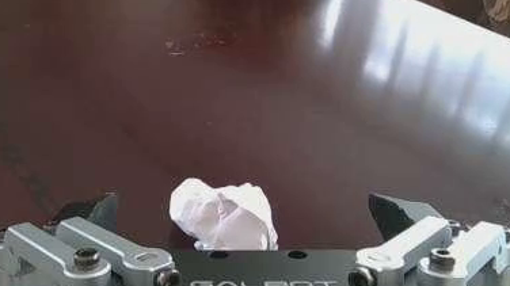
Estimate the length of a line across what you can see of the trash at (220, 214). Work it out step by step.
Physical size ≈ 4.3 cm
Opposite edges: (170, 214), (271, 214)
Apparent size = 271 - 170 = 101 px
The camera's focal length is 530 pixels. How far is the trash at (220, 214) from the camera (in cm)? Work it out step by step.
Depth = focal length · physical size / apparent size = 530 · 4.3 / 101 = 22.6 cm
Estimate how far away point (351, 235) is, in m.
0.244
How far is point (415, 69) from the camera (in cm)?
37.9
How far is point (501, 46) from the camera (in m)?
0.417
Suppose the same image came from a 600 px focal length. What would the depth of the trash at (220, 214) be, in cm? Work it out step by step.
Depth = focal length · physical size / apparent size = 600 · 4.3 / 101 = 25.5 cm
